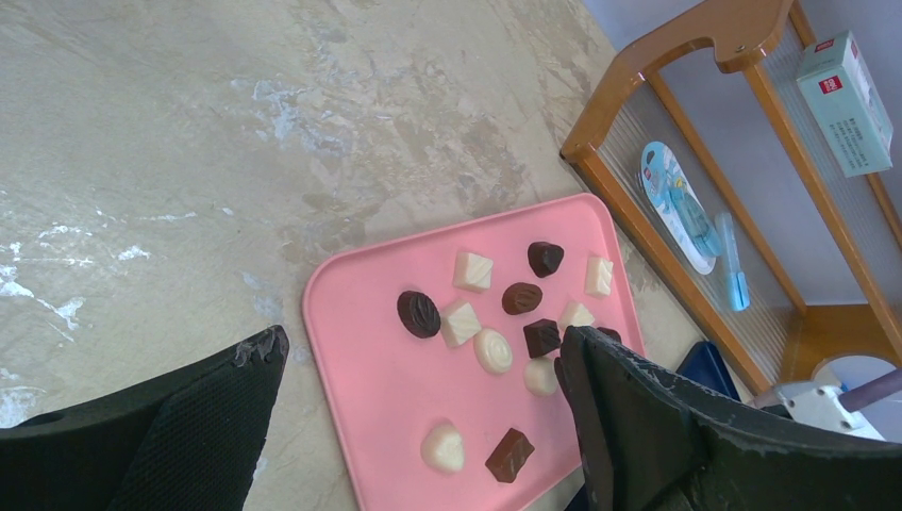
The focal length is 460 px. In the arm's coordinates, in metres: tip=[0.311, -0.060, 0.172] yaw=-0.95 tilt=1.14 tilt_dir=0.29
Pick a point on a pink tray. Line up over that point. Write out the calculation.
Pink tray: pixel (405, 383)
Where the gripper would land: (293, 344)
Gap right in the picture ~ 0.078 m
Gap up in the picture ~ -0.025 m
Picture right, in the arm's axes = (cos(yaw), sin(yaw)) = (cos(-0.95), sin(-0.95)) = (0.582, -0.813)
Picture up, in the arm's axes = (-sin(yaw), cos(yaw)) = (0.813, 0.582)
Move = gap right * picture right + gap up * picture up = 0.078 * (0.582, -0.813) + (-0.025) * (0.813, 0.582) = (0.025, -0.078) m
Target = tip + move = (0.311, -0.060) + (0.025, -0.078) = (0.336, -0.138) m
Distance to move = sqrt(0.025**2 + (-0.078)**2) = 0.082 m
Lined up to begin with (within 0.02 m)? 0.082 >= 0.02, so no
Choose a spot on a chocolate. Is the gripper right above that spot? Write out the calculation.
Chocolate: pixel (505, 462)
Where the gripper would land: (293, 344)
Gap right in the picture ~ 0.156 m
Gap up in the picture ~ -0.083 m
Picture right, in the arm's axes = (cos(yaw), sin(yaw)) = (cos(-0.95), sin(-0.95)) = (0.582, -0.813)
Picture up, in the arm's axes = (-sin(yaw), cos(yaw)) = (0.813, 0.582)
Move = gap right * picture right + gap up * picture up = 0.156 * (0.582, -0.813) + (-0.083) * (0.813, 0.582) = (0.023, -0.175) m
Target = tip + move = (0.311, -0.060) + (0.023, -0.175) = (0.334, -0.235) m
Distance to move = sqrt(0.023**2 + (-0.175)**2) = 0.177 m
Lined up (within 0.02 m)? 0.177 >= 0.02, so no
